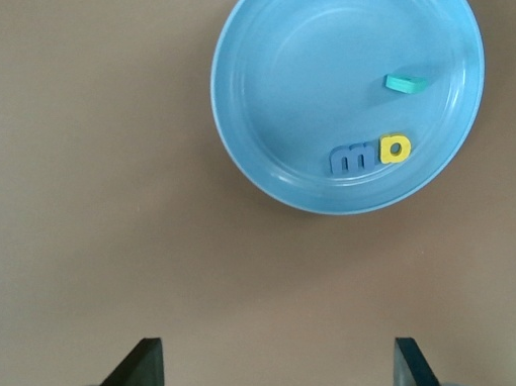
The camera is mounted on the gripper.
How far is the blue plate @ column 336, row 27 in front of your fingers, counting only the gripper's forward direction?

12.5 centimetres

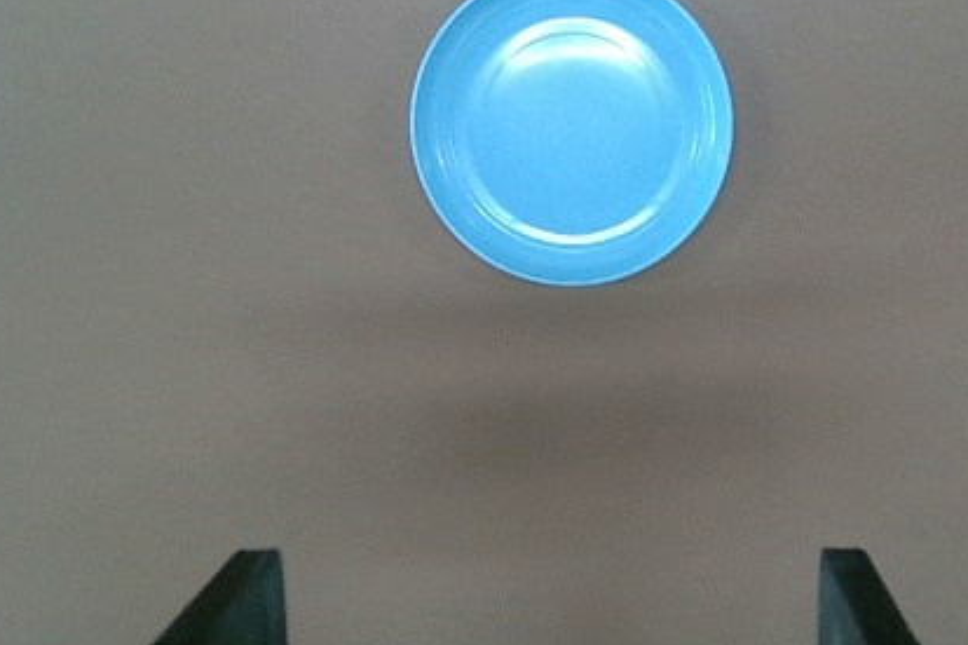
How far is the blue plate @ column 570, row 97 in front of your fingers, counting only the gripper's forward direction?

41.6 centimetres

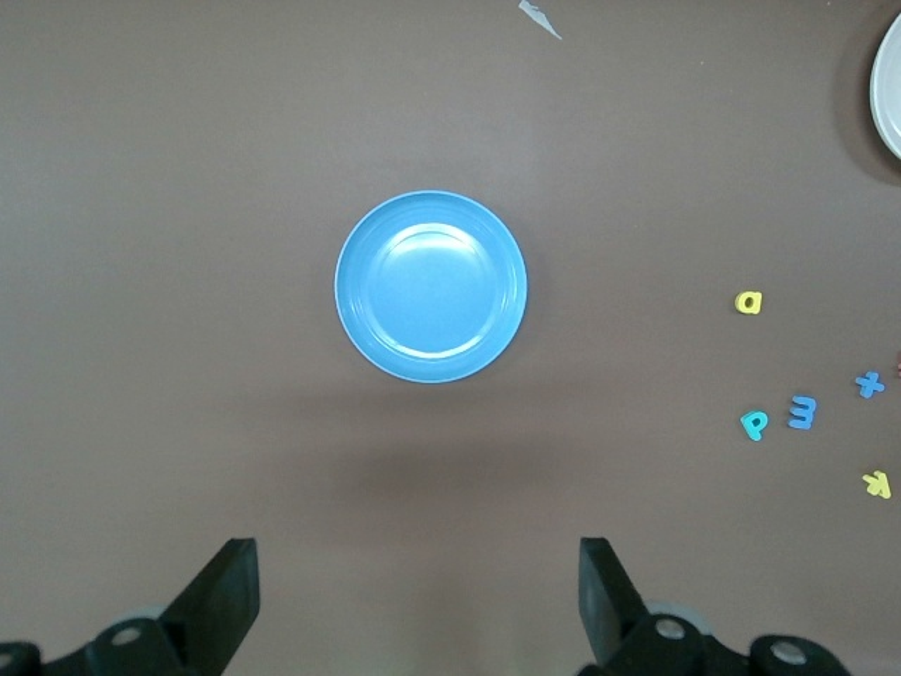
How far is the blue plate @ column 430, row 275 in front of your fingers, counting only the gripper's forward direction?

42.1 centimetres

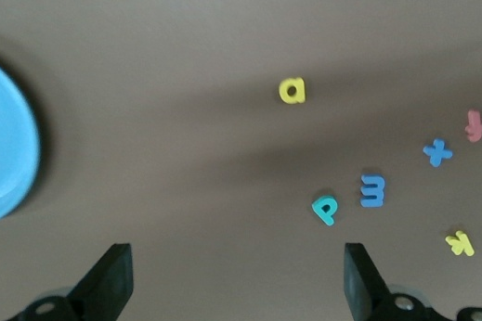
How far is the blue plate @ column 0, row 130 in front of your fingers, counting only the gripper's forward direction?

19.0 centimetres

